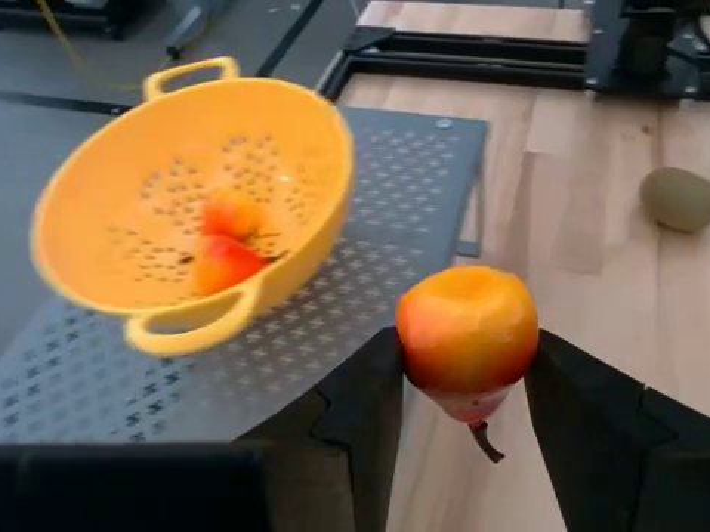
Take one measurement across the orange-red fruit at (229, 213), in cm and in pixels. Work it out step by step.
True span ≈ 3.0 cm
Edge pixels: (203, 213), (259, 213)
Span in pixels = 259 − 203 = 56 px
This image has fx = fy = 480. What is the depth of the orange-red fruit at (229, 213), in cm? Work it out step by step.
Depth = focal length × true span ÷ span in pixels = 480 × 3.0 ÷ 56 = 25.7 cm
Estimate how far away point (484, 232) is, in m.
0.470
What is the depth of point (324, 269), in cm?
27.4
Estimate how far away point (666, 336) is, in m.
0.393
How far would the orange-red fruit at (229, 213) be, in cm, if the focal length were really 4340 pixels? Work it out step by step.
Depth = focal length × true span ÷ span in pixels = 4340 × 3.0 ÷ 56 = 232.5 cm
